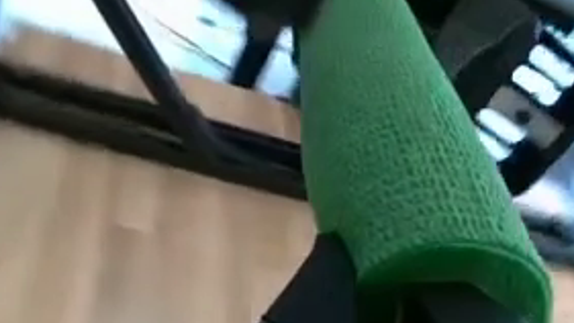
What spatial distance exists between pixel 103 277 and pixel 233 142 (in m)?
0.21

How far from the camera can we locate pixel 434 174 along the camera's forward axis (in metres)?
0.10

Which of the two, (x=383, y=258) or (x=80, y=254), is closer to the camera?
(x=383, y=258)

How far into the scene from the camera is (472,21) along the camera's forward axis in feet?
0.71

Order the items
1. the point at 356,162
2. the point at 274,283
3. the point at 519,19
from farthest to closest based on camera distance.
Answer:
the point at 274,283
the point at 519,19
the point at 356,162

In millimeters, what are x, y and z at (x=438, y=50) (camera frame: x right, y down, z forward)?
(50, -36, 214)

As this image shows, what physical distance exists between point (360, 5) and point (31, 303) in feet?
1.24

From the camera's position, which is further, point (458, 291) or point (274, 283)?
point (274, 283)

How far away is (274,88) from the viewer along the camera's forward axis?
814mm

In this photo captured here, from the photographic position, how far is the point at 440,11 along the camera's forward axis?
213mm

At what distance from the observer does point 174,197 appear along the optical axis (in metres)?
0.60

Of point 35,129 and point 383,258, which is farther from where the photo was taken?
point 35,129

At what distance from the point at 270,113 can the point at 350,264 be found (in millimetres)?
672

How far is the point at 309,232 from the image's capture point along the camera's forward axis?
0.63m

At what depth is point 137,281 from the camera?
0.51 m

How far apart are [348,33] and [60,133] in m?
0.51

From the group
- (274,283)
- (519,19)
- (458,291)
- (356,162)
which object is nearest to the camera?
(458,291)

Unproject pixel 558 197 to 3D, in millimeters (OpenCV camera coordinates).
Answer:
(351, 46, 840)

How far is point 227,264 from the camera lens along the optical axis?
21.87 inches

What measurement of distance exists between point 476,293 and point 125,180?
0.53 m

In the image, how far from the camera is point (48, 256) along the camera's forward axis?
49.3 cm

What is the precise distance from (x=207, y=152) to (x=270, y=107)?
0.17 m

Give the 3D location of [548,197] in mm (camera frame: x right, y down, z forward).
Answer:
(333, 45, 828)
